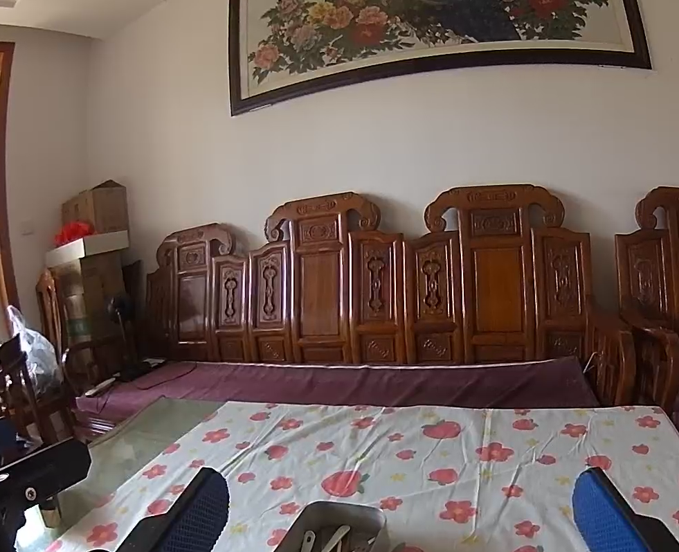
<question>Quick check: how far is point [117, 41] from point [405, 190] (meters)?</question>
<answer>about 2.239m</answer>
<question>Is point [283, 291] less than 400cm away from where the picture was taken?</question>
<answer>yes</answer>
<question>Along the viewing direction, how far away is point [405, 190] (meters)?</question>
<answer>about 1.656m</answer>
